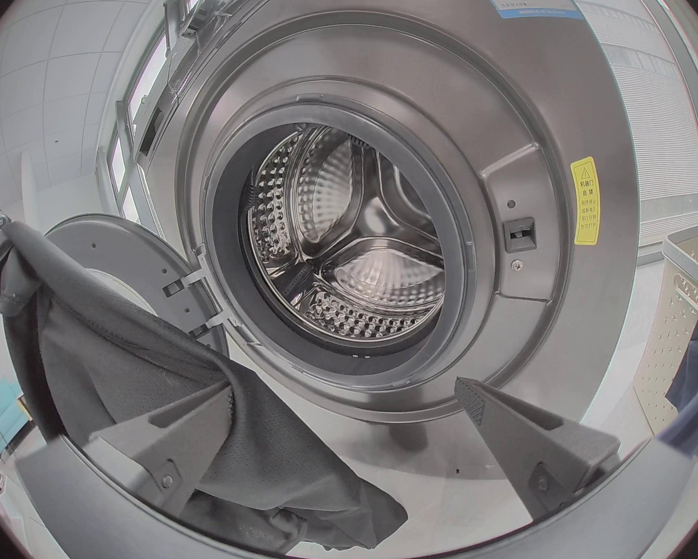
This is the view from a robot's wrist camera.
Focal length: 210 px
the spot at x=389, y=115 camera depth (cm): 12
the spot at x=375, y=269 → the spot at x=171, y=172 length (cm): 45
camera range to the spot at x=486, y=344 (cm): 16
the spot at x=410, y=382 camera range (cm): 22
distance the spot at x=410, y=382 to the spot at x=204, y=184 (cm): 33
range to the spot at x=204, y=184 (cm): 21
